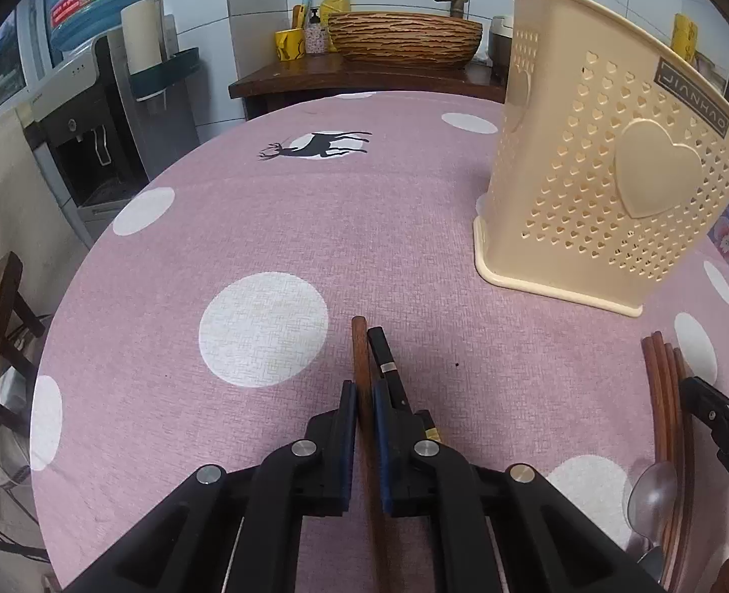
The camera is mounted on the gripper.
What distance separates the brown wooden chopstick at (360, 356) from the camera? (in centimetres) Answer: Approx. 13.4 centimetres
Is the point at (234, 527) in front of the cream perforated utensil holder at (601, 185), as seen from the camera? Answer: Yes
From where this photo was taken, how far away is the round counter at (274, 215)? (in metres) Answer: Approx. 0.206 metres
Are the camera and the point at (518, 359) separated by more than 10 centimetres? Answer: Yes
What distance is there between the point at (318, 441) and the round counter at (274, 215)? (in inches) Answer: Approx. 6.5 inches
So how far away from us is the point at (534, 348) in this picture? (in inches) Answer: Approx. 5.6 inches
